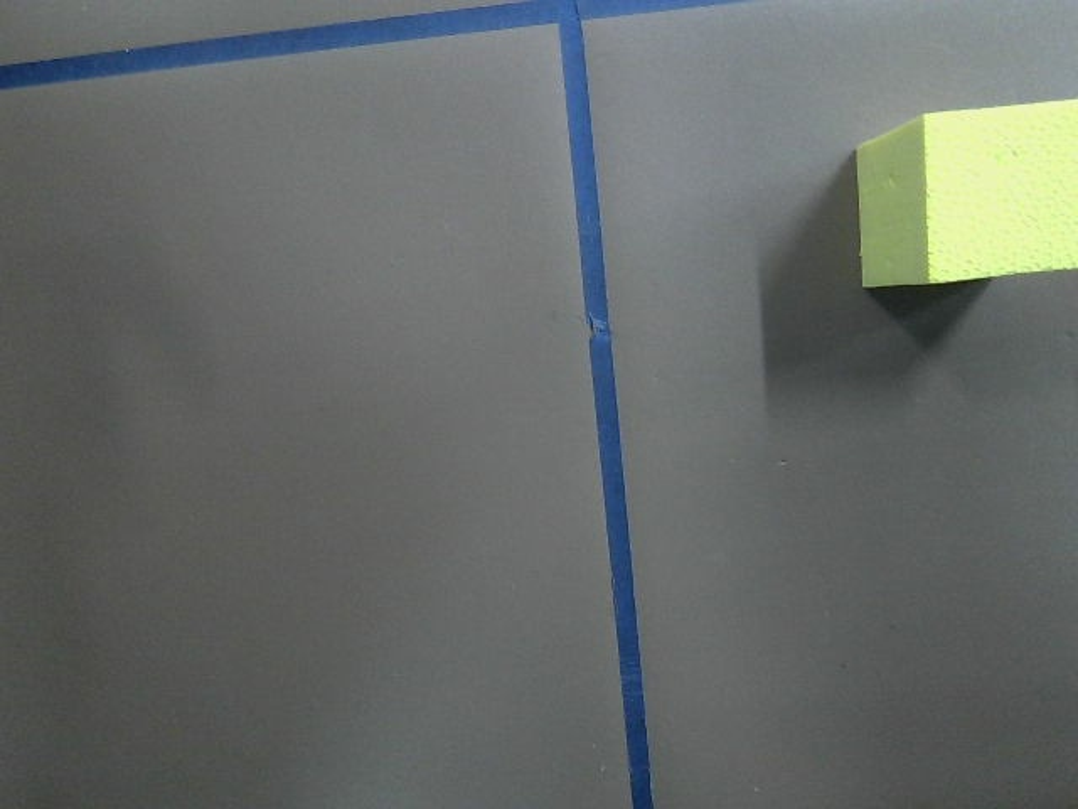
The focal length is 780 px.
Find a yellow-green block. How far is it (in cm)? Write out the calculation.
Location: (974, 192)
Opposite edges: (962, 111), (978, 280)
Span in pixels = sqrt((978 - 962)^2 + (280 - 111)^2) = 170 px
Physical span: about 5.9 cm
Distance from the camera = focal length * physical span / span in pixels = 780 * 5.9 / 170 = 27.1 cm
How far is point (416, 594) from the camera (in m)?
0.362
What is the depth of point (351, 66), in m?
0.330
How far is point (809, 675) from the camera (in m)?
0.366
